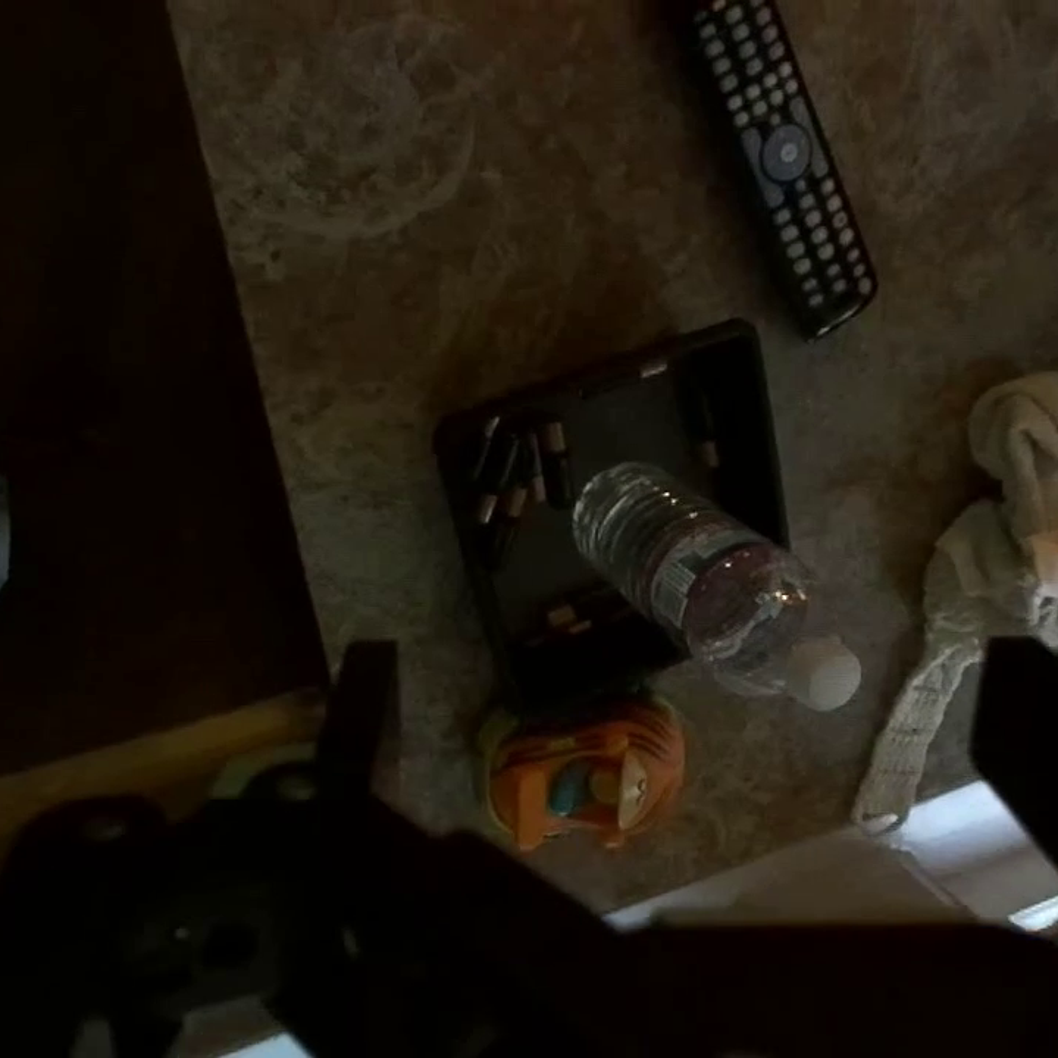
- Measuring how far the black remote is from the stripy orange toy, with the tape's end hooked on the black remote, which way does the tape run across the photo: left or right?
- left
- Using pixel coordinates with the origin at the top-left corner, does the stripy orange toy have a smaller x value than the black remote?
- yes
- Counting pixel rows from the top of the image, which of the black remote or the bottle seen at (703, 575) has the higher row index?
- the bottle
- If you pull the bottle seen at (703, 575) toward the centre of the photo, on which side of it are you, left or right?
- left
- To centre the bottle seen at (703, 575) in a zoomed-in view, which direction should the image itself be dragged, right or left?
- left
